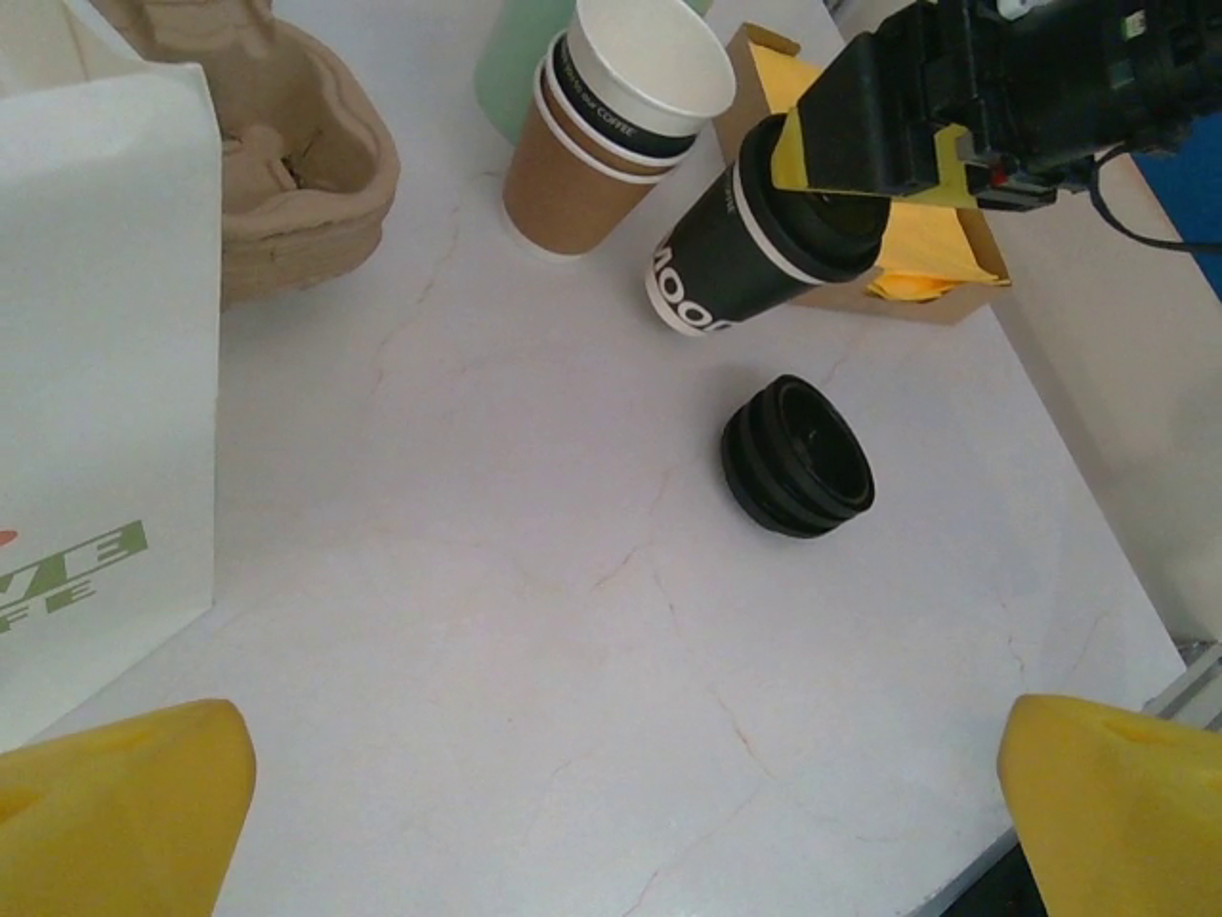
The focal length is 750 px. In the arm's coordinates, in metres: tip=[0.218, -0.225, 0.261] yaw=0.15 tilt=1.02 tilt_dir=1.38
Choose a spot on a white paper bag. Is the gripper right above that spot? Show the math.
White paper bag: at (96, 383)
Going straight down, the gripper lands at: (319, 810)
Gap right in the picture ~ -0.072 m
Gap up in the picture ~ 0.050 m
Picture right, in the arm's axes = (cos(yaw), sin(yaw)) = (cos(0.15), sin(0.15)) = (0.989, 0.149)
Picture up, in the arm's axes = (-sin(yaw), cos(yaw)) = (-0.149, 0.989)
Move = gap right * picture right + gap up * picture up = -0.072 * (0.989, 0.149) + 0.050 * (-0.149, 0.989) = (-0.079, 0.039) m
Goal = tip + move = (0.218, -0.225) + (-0.079, 0.039) = (0.139, -0.186) m
Length of the move = sqrt((-0.079)**2 + 0.039**2) = 0.088 m
Lined up (within 0.02 m)? 0.088 >= 0.02, so no
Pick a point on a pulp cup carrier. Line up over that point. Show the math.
Pulp cup carrier: at (287, 134)
Going straight down, the gripper lands at: (319, 810)
Gap right in the picture ~ -0.069 m
Gap up in the picture ~ 0.272 m
Picture right, in the arm's axes = (cos(yaw), sin(yaw)) = (cos(0.15), sin(0.15)) = (0.989, 0.149)
Picture up, in the arm's axes = (-sin(yaw), cos(yaw)) = (-0.149, 0.989)
Move = gap right * picture right + gap up * picture up = -0.069 * (0.989, 0.149) + 0.272 * (-0.149, 0.989) = (-0.109, 0.259) m
Goal = tip + move = (0.218, -0.225) + (-0.109, 0.259) = (0.109, 0.034) m
Length of the move = sqrt((-0.109)**2 + 0.259**2) = 0.281 m
Lined up before the move (within 0.02 m)? 0.281 >= 0.02, so no
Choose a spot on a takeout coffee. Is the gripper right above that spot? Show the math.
Takeout coffee: at (736, 258)
Going straight down, the gripper lands at: (319, 810)
Gap right in the picture ~ 0.141 m
Gap up in the picture ~ 0.248 m
Picture right, in the arm's axes = (cos(yaw), sin(yaw)) = (cos(0.15), sin(0.15)) = (0.989, 0.149)
Picture up, in the arm's axes = (-sin(yaw), cos(yaw)) = (-0.149, 0.989)
Move = gap right * picture right + gap up * picture up = 0.141 * (0.989, 0.149) + 0.248 * (-0.149, 0.989) = (0.102, 0.266) m
Goal = tip + move = (0.218, -0.225) + (0.102, 0.266) = (0.320, 0.041) m
Length of the move = sqrt(0.102**2 + 0.266**2) = 0.285 m
Lined up (within 0.02 m)? 0.285 >= 0.02, so no
